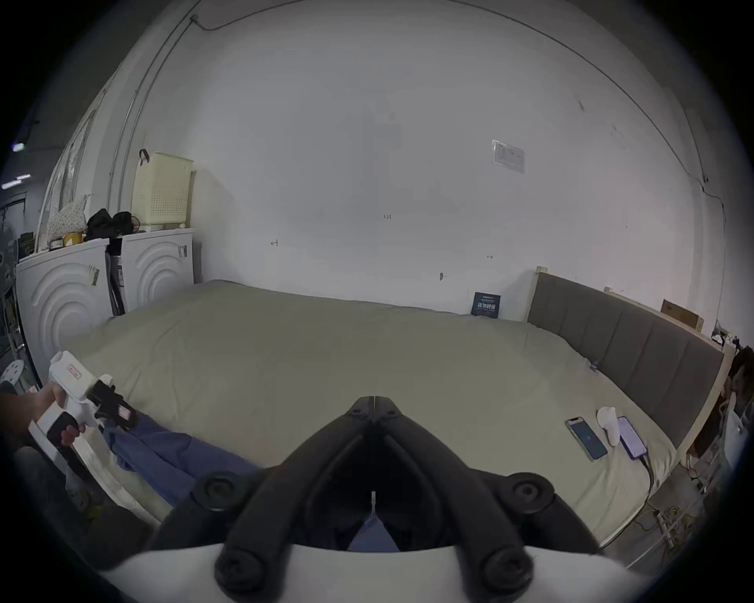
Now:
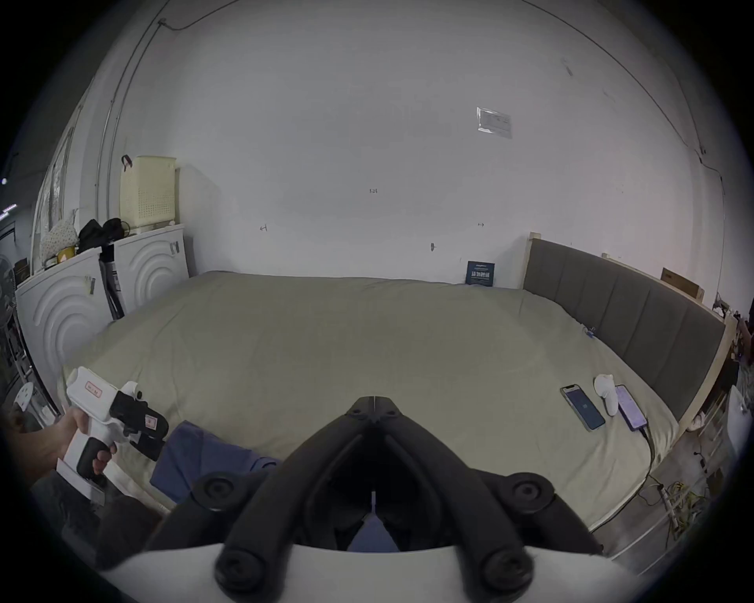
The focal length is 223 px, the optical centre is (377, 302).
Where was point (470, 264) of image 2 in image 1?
[477, 295]
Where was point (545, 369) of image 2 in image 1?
[550, 401]
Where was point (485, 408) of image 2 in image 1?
[494, 438]
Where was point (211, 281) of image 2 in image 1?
[217, 290]
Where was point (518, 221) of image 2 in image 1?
[526, 254]
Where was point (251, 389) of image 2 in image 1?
[258, 408]
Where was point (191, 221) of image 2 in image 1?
[202, 226]
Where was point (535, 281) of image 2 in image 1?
[540, 315]
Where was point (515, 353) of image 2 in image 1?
[521, 386]
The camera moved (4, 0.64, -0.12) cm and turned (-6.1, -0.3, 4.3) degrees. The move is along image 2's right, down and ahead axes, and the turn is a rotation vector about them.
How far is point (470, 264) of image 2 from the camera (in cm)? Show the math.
Same point in image 1: (477, 295)
Lens distortion: small
Without the rotation = (477, 295) rotated by (6.1, 0.3, -4.3) degrees = (478, 263)
Disparity in x = 478 - 470 = 8 px, too small to triangulate
Depth by eye ≈ 120.5 cm
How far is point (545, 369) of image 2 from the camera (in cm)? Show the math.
Same point in image 1: (550, 401)
Lens distortion: too large to triangulate
Depth by eye ≈ 46.7 cm
